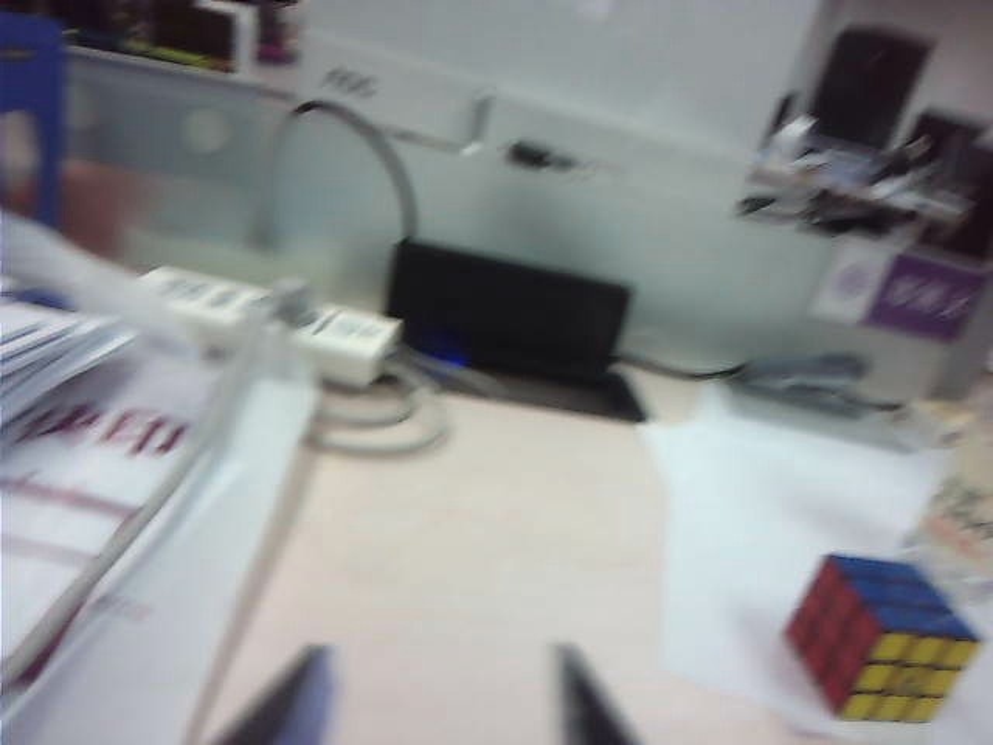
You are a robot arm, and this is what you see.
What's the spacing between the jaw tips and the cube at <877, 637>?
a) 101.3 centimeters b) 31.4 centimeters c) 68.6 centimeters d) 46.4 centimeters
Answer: b
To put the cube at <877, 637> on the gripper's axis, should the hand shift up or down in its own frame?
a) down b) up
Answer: a
